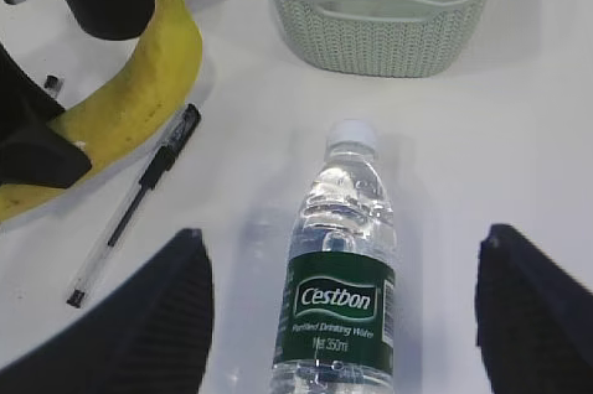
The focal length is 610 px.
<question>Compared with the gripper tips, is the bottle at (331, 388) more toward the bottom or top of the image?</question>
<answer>Bottom</answer>
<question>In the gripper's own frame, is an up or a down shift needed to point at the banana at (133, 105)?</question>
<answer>down</answer>
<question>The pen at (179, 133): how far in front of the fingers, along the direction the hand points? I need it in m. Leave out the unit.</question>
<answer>0.281</answer>
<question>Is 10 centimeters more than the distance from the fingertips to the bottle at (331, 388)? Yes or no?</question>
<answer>No</answer>
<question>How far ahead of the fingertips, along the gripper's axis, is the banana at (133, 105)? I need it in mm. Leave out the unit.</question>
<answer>217</answer>
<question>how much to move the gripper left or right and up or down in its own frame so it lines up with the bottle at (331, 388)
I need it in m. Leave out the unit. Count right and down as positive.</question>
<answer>[-0.003, 0.158]</answer>
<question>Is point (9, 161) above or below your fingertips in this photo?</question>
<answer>Above</answer>
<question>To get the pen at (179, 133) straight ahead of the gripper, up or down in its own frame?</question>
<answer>down</answer>
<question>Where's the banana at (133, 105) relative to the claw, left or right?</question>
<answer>left</answer>
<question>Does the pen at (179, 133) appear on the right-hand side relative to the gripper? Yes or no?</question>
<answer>No</answer>
